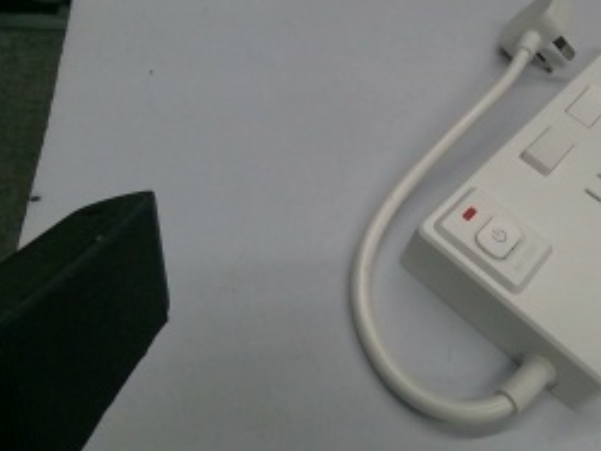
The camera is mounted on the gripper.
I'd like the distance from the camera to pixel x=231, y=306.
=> That's 19.4 centimeters.
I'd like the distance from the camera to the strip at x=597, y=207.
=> That's 20.0 centimeters.
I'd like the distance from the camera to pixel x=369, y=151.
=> That's 23.8 centimeters.
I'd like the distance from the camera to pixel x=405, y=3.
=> That's 30.5 centimeters.
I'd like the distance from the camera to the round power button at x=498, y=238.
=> That's 18.5 centimeters.
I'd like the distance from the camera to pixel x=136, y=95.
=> That's 24.5 centimeters.
